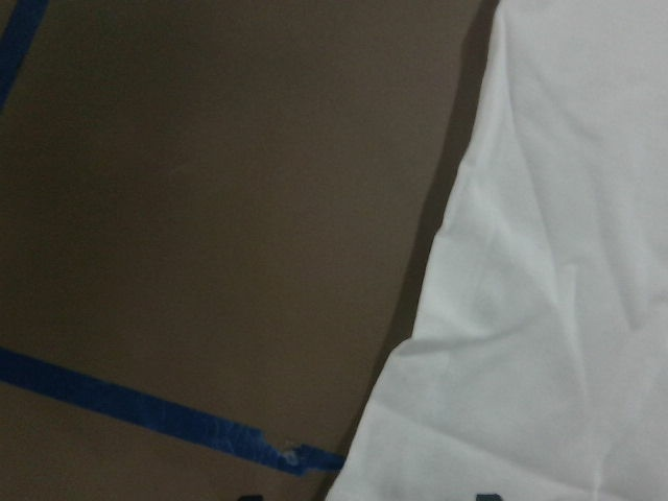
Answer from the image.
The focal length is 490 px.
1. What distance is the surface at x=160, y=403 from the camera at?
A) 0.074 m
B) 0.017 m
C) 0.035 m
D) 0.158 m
D) 0.158 m
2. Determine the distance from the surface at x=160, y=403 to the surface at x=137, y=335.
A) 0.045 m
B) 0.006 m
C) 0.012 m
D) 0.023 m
D) 0.023 m
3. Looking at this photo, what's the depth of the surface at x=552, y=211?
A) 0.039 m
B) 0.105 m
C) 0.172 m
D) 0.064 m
C) 0.172 m
